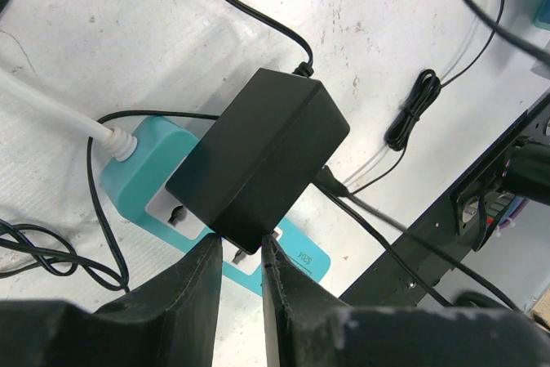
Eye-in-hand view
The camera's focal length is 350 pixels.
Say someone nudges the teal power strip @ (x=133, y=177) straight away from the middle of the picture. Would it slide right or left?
left
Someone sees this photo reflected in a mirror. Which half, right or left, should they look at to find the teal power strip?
right
